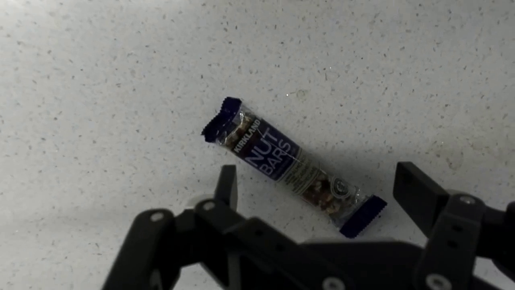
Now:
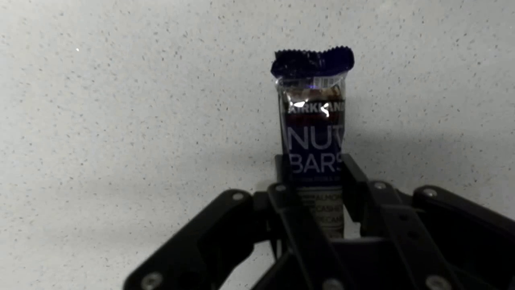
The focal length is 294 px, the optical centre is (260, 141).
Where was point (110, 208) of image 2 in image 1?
[97, 175]
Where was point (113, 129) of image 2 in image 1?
[93, 67]
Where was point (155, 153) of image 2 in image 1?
[149, 95]
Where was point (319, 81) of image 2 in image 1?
moved
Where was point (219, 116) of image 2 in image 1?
[227, 38]
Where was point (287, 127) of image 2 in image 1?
moved
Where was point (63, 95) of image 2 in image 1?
[23, 25]
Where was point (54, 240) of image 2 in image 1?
[28, 226]
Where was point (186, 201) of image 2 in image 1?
[193, 157]
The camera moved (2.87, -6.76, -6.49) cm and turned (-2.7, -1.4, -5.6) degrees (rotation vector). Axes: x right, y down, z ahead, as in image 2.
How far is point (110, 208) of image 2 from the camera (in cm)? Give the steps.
In image 1: (97, 175)
Lens distortion: small
Without the rotation = (97, 175) rotated by (2.7, 1.4, 5.6) degrees = (105, 145)
Shift in y = 145 − 208 = -63 px
Pixels from centre = 145 − 141 = 4 px
Depth = (focal length × move down − pixels from centre × move ahead) / shift = (294 × (-6.76) − 4 × (-6.49)) / (-63) = (-1987.44 − (-25.96)) / (-63) = -1961.48 / (-63) = 31.1 cm
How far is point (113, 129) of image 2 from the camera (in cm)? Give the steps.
In image 1: (93, 67)
Lens distortion: small
Without the rotation = (93, 67) rotated by (2.7, 1.4, 5.6) degrees = (109, 37)
Shift in y = 37 − 129 = -92 px
Pixels from centre = 37 − 141 = -104 px
Depth = (focal length × move down − pixels from centre × move ahead) / shift = (294 × (-6.76) − (-104) × (-6.49)) / (-92) = (-1987.44 − 674.96) / (-92) = -2662.4 / (-92) = 28.9 cm
